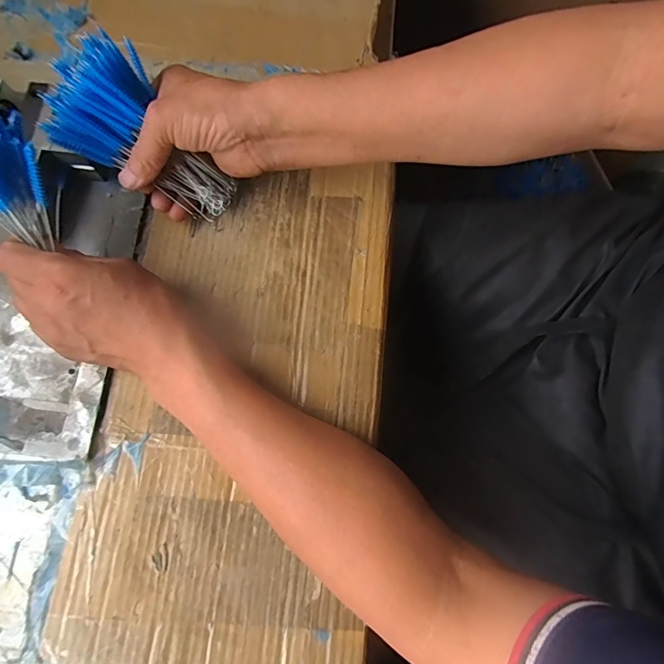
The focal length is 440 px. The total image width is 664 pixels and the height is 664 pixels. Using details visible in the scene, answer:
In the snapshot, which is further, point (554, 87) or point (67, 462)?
point (67, 462)

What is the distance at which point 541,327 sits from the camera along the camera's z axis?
43.3cm

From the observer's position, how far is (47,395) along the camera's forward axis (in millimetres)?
335

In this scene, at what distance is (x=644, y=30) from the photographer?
23.9 cm

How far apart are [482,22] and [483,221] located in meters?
0.486

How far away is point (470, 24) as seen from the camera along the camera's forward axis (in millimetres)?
708

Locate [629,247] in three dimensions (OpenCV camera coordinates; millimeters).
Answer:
(277, -79, 407)

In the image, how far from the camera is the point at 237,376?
301 mm

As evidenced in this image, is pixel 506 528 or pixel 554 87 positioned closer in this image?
pixel 554 87

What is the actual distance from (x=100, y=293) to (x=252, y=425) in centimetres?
13.2

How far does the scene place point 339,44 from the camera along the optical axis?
1.417 feet

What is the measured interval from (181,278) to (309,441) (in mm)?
178

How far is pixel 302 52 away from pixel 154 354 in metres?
0.333

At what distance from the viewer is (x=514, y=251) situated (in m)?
0.424

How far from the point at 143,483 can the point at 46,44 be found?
0.426 meters

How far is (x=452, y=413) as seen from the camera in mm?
459

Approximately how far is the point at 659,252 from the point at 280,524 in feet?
1.311

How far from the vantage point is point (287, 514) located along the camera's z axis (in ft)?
0.896

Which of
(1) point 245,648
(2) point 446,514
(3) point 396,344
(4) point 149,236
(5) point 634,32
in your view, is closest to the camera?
(5) point 634,32

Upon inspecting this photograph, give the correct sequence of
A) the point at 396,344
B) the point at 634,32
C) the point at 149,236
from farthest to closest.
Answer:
1. the point at 396,344
2. the point at 149,236
3. the point at 634,32

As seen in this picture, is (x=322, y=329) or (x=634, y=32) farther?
(x=322, y=329)

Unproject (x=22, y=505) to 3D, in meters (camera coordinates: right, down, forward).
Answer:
(-0.231, 0.129, 0.325)

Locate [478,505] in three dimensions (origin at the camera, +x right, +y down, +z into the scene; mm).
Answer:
(139, 166, 416)
